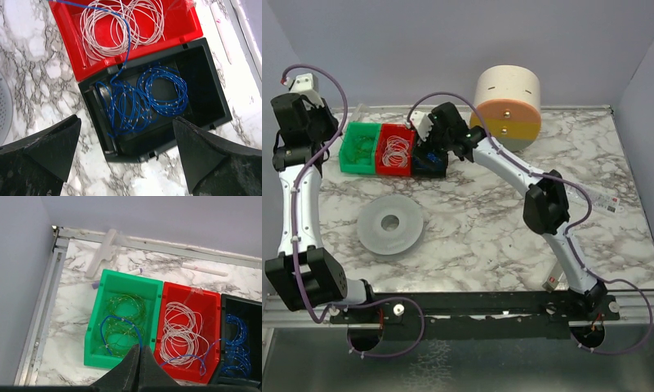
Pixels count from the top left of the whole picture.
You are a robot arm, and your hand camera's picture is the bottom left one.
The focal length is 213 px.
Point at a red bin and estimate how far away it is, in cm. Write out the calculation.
Pixel: (210, 299)
Endpoints: (183, 380), (196, 288)
Span in the image = √((196 - 183)² + (380 - 288)²) = 93 px
True span ≈ 18.2 cm
Depth = focal length × true span / span in the image = 213 × 18.2 / 93 = 41.7 cm
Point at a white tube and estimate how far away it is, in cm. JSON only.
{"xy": [203, 269], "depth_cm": 53.9}
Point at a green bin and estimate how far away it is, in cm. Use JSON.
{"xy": [133, 284], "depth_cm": 42.7}
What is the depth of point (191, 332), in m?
0.464
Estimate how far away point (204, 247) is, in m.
0.574
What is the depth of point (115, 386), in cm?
7.8
